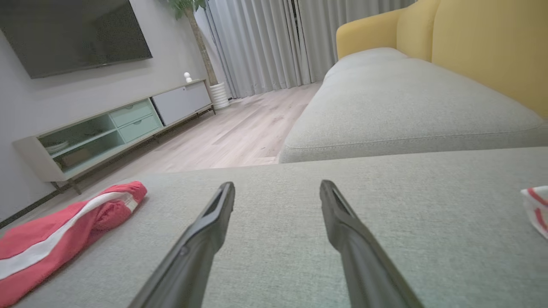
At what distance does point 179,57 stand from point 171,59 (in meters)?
0.154

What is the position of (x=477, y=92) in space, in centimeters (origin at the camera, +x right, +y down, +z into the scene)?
(48.8, -19.0, 48.7)

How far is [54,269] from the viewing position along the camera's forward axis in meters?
0.239

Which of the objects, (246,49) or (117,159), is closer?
(117,159)

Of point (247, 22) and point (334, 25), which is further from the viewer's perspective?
point (247, 22)

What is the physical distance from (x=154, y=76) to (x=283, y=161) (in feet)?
8.852

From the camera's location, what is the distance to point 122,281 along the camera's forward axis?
0.207 metres

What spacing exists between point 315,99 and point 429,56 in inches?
35.76

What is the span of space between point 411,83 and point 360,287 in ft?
2.481

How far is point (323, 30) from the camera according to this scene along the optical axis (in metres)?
3.002

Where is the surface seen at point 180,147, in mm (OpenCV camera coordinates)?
(-901, -222, 2008)

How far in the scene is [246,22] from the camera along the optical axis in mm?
3242

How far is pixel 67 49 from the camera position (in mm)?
1671

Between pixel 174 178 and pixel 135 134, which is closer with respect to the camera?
pixel 174 178

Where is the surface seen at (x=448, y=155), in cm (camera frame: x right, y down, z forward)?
(24.2, -2.2, 28.6)

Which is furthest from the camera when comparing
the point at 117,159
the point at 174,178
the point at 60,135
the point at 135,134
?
the point at 117,159

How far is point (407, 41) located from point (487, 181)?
1867mm

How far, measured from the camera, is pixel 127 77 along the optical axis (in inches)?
87.28

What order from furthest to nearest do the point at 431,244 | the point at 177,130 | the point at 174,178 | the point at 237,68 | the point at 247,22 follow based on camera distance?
the point at 237,68, the point at 247,22, the point at 177,130, the point at 174,178, the point at 431,244

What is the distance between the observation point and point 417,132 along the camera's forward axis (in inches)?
16.54

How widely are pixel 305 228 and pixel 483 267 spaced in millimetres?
133

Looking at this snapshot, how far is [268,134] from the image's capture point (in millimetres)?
1683

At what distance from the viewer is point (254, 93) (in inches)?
149.17
